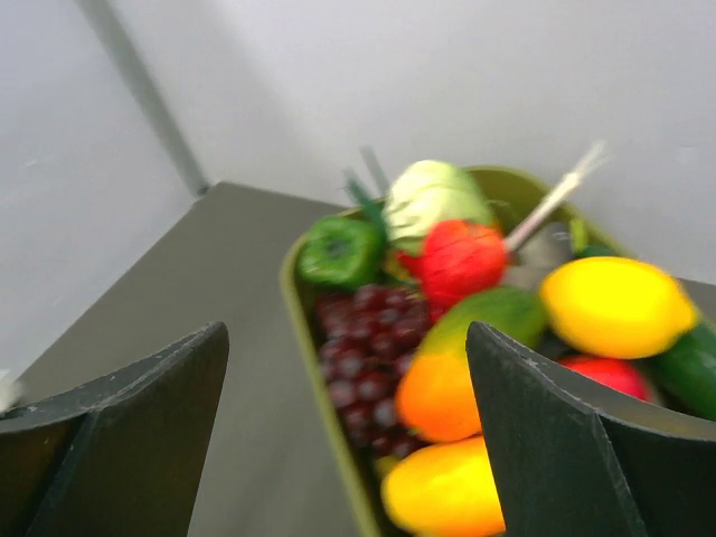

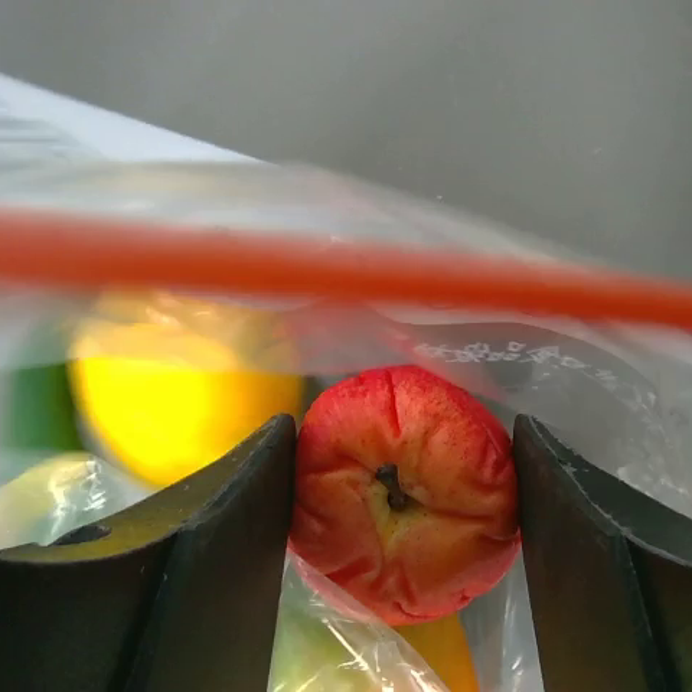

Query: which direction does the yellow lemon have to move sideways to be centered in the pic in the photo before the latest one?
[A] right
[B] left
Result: [B] left
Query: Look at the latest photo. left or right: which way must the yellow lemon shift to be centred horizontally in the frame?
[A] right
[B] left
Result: [A] right
